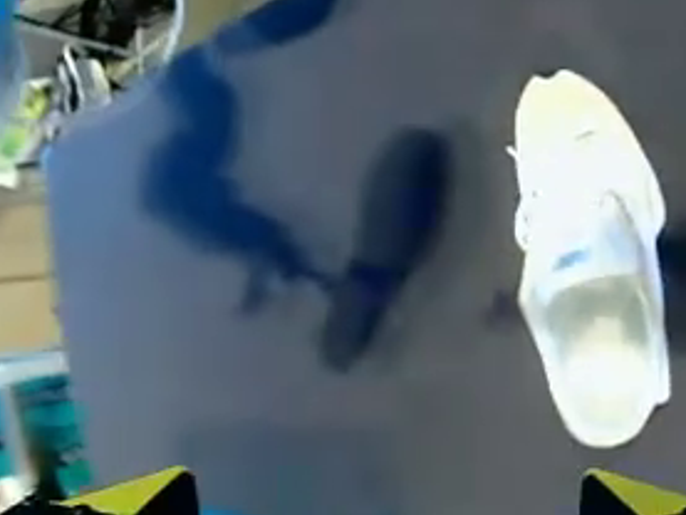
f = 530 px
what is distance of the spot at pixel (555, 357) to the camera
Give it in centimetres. That's 34.5 cm.
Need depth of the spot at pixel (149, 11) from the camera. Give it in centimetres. Approximately 189.9 cm.
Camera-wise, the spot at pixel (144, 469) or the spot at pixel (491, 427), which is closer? The spot at pixel (491, 427) is closer to the camera.
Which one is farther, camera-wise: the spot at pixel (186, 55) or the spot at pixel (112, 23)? It's the spot at pixel (112, 23).
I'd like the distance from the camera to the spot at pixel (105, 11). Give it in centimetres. The camera is 186.6 cm from the spot at pixel (105, 11).
